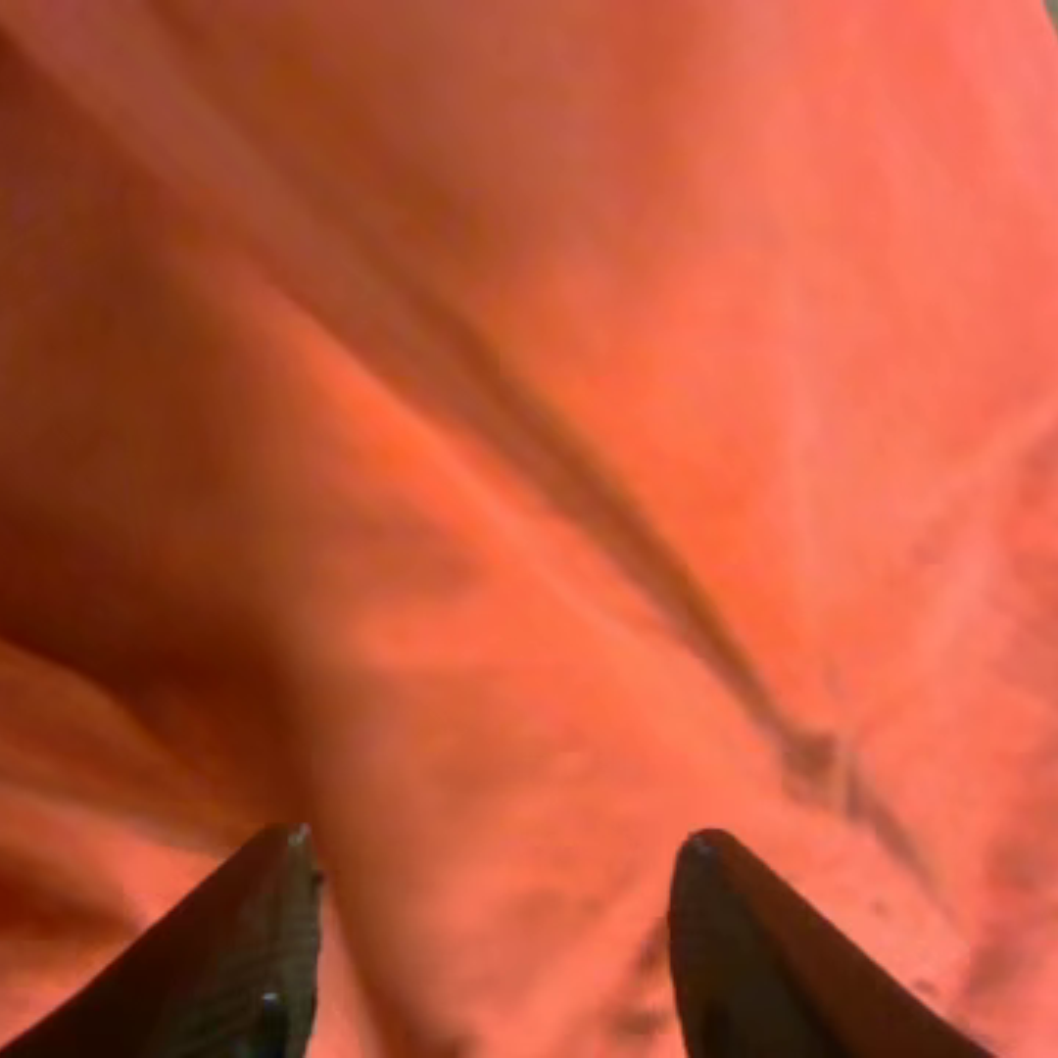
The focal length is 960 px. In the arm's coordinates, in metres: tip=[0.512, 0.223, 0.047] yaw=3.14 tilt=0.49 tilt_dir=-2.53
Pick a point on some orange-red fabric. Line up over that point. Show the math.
Orange-red fabric: at (504, 436)
Where the gripper would land: (346, 706)
Gap right in the image ≈ 0.025 m
Gap up in the image ≈ 0.040 m
Image right, in the arm's axes = (cos(yaw), sin(yaw)) = (cos(3.14), sin(3.14)) = (-1.000, 0.002)
Image up, in the arm's axes = (-sin(yaw), cos(yaw)) = (-0.002, -1.000)
Move = gap right × image right + gap up × image up = 0.025 × (-1.000, 0.002) + 0.040 × (-0.002, -1.000) = (-0.025, -0.040) m
New position = tip + move = (0.512, 0.223) + (-0.025, -0.040) = (0.487, 0.183) m
Length of the move = √((-0.025)² + (-0.040)²) = 0.047 m
Already lined up (within 0.02 m)? 0.047 ≥ 0.02, so no
